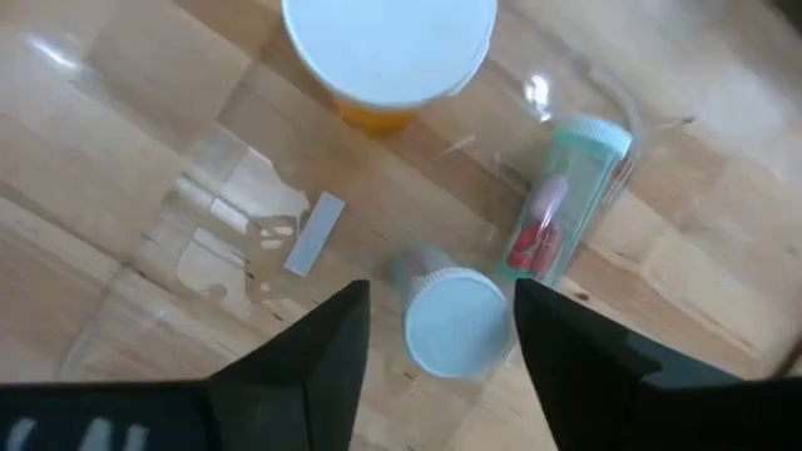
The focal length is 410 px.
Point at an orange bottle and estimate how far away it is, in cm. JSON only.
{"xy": [390, 50], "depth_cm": 8.2}
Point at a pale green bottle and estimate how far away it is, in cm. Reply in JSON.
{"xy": [565, 206], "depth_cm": 16.4}
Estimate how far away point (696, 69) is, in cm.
16.5
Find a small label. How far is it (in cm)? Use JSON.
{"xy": [313, 232], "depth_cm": 15.3}
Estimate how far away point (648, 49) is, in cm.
16.2
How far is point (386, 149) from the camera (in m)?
0.154
